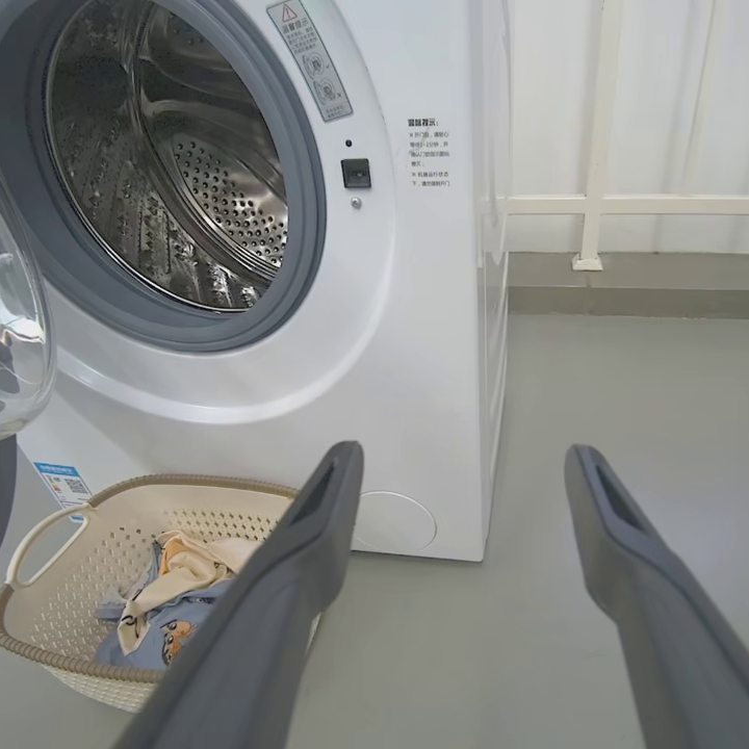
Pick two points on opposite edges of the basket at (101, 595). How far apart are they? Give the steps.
Actual span ≈ 21.7 cm
Opposite edges: (48, 668), (190, 476)
Span in the image = √((190 - 48)² + (668 - 476)²) = 239 px
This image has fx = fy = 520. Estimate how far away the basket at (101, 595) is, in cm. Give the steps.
Distance from the camera = focal length · actual span / span in the image = 520 · 21.7 / 239 = 47.2 cm
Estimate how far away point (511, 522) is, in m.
0.65
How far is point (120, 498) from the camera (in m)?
0.56
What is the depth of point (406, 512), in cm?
55.1
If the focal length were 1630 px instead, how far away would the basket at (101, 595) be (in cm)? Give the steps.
Distance from the camera = focal length · actual span / span in the image = 1630 · 21.7 / 239 = 148.0 cm
